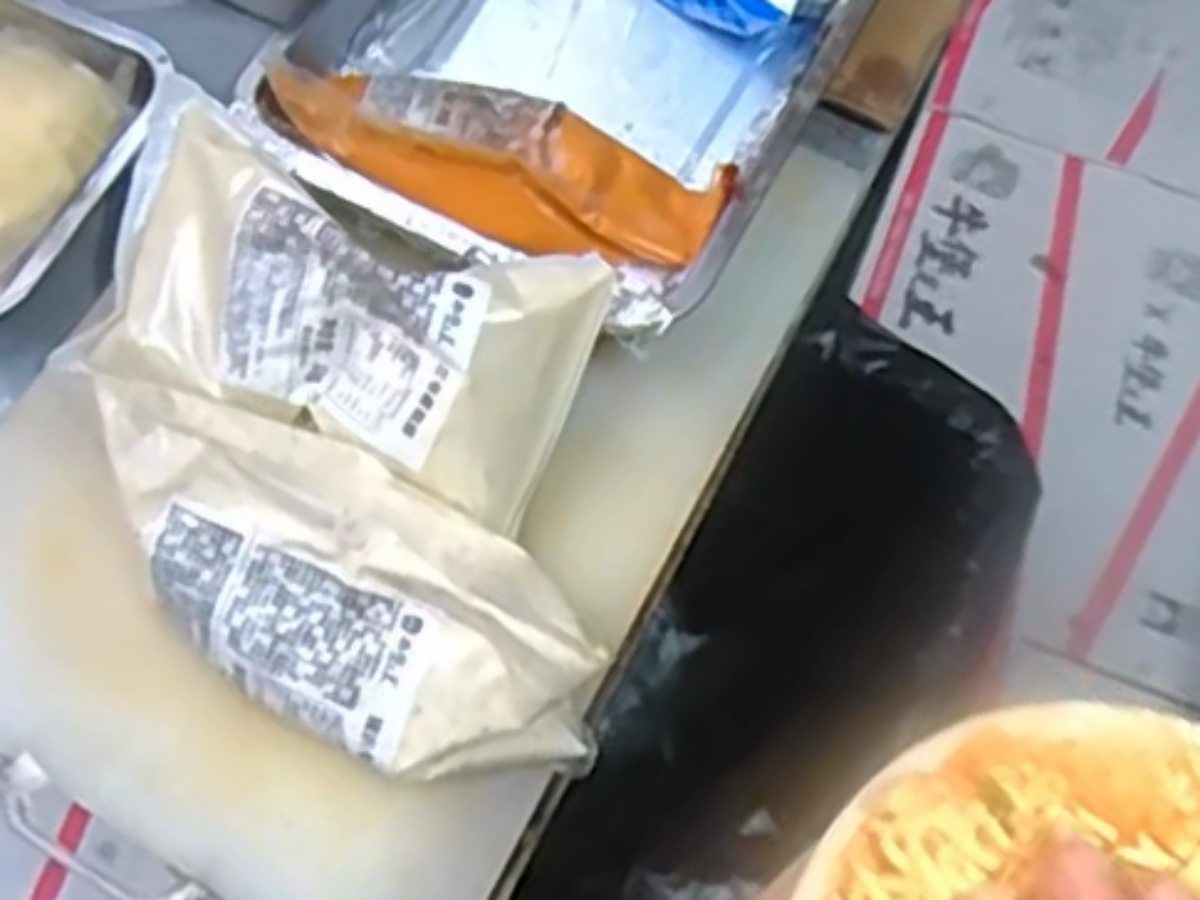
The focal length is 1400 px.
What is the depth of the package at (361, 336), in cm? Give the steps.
Edge pixels: (126, 208), (572, 405)
Real size ≈ 22.6 cm
Apparent size = √((572 − 126)² + (405 − 208)²) = 488 px
Depth = focal length × real size / apparent size = 1400 × 22.6 / 488 = 64.8 cm
